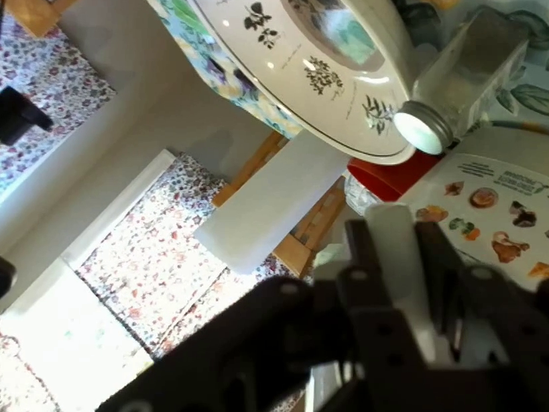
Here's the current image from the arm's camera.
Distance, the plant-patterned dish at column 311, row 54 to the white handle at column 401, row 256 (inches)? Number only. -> 19.0
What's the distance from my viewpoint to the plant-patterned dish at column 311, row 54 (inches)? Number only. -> 23.2
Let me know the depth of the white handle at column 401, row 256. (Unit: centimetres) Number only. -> 15.0
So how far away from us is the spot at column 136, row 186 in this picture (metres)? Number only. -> 2.240
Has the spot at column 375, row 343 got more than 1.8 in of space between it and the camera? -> yes
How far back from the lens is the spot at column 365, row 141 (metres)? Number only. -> 0.565
